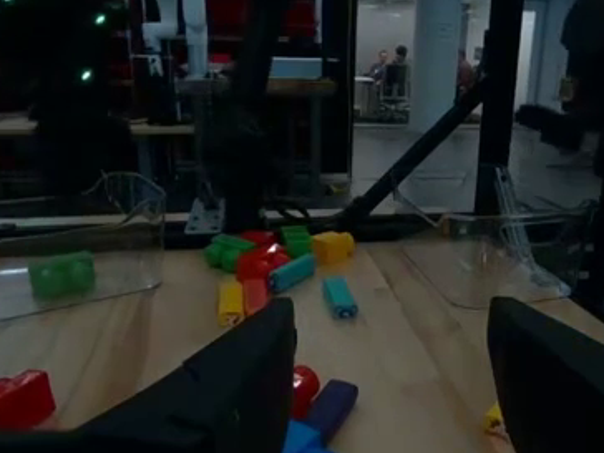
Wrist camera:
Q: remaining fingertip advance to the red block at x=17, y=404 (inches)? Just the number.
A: 8.1
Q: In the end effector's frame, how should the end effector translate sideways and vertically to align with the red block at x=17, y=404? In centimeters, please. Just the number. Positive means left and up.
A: 23.9, -17.8
